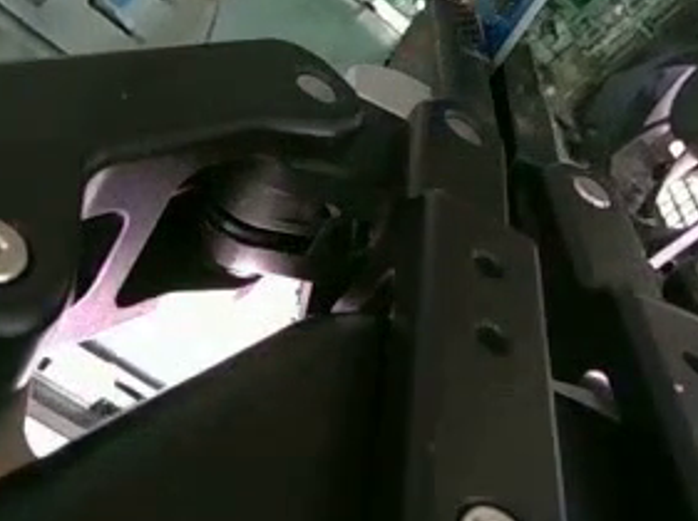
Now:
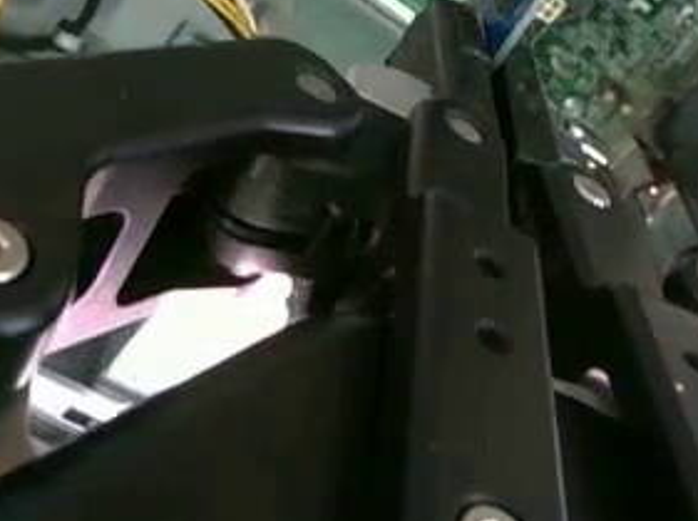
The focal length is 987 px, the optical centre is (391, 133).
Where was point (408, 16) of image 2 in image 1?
out of view
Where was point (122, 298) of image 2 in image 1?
on the gripper
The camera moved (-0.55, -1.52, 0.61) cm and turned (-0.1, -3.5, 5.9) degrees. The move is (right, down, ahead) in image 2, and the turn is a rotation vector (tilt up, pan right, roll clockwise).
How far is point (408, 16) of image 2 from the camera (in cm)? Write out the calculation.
Same point in image 1: out of view, so can't triangulate
Depth by eye ≈ 36.5 cm
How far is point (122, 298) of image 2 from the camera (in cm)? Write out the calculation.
Same point in image 1: it moves with the camera, so can't triangulate
Depth by eye ≈ 10.1 cm
